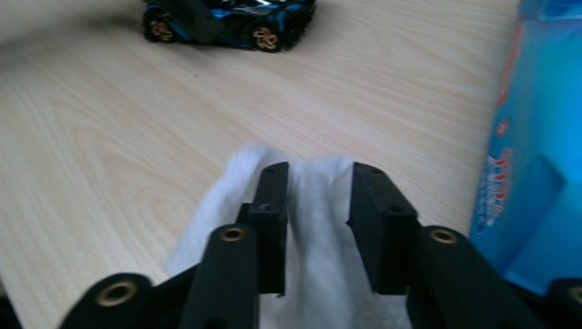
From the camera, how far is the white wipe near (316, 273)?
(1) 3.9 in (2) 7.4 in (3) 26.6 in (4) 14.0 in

1

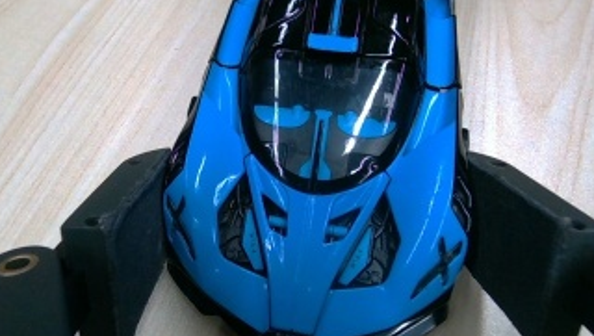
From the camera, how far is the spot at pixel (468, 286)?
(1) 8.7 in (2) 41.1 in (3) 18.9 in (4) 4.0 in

4

